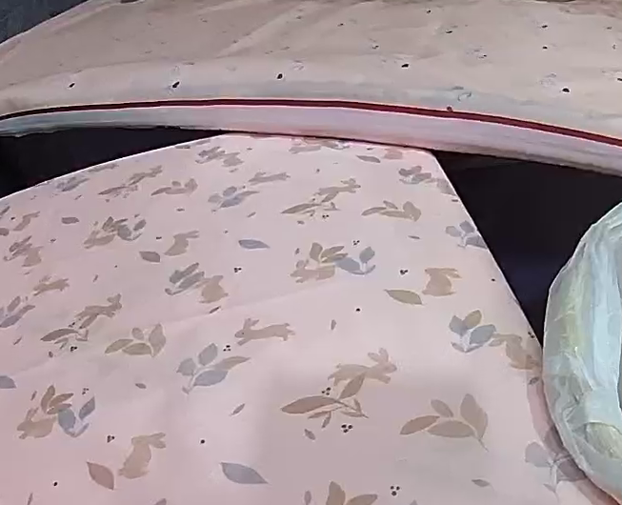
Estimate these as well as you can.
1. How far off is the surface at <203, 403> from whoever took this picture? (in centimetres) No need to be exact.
25 cm.
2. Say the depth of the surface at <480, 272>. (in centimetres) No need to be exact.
30 cm.
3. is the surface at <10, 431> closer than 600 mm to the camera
Yes.
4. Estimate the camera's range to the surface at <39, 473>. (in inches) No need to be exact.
9 in.
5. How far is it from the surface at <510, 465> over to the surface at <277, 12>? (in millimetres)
631 mm.
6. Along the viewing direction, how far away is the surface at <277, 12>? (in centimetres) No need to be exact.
69 cm.
